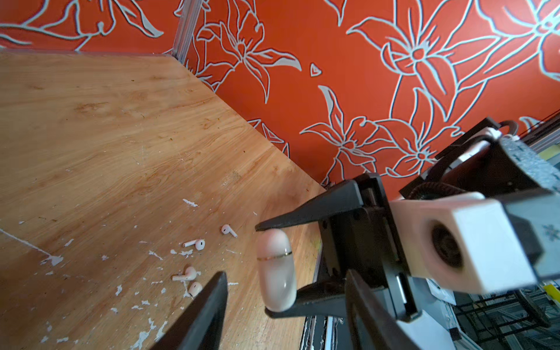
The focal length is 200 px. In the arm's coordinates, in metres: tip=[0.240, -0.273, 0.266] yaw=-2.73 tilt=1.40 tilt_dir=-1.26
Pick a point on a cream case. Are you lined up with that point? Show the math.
Cream case: at (276, 273)
Where the gripper would land if lowered straight down: below the picture
Gap right in the picture ≈ 0.006 m
Gap up in the picture ≈ 0.012 m
Picture right, in the arm's axes = (cos(yaw), sin(yaw)) = (cos(-2.73), sin(-2.73)) = (-0.916, -0.400)
Picture up, in the arm's axes = (-sin(yaw), cos(yaw)) = (0.400, -0.916)
Move = gap right × picture right + gap up × picture up = 0.006 × (-0.916, -0.400) + 0.012 × (0.400, -0.916) = (-0.001, -0.013) m
Goal = tip + move = (0.240, -0.273) + (-0.001, -0.013) = (0.239, -0.286) m
Distance to move = √((-0.001)² + (-0.013)²) = 0.013 m
Lined up (within 0.02 m)? 0.013 < 0.02, so yes
